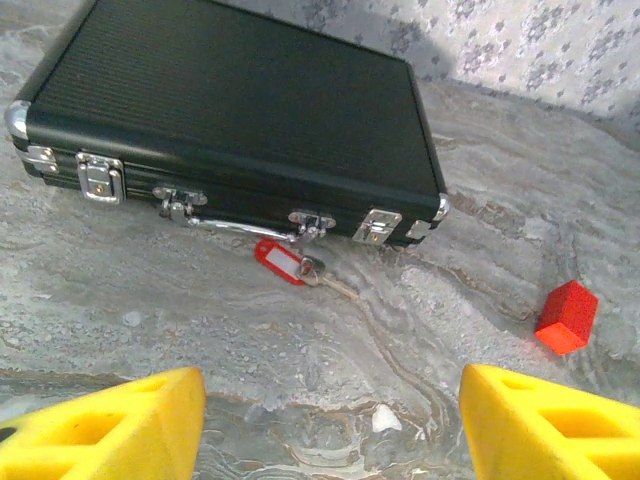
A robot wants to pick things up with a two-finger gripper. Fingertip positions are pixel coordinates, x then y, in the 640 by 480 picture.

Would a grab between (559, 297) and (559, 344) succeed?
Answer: No

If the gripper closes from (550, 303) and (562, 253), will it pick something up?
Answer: No

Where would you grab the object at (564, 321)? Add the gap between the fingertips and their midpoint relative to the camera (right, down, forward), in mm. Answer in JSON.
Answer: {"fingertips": [[531, 291], [591, 338]], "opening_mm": 67, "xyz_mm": [220, 69, 362]}

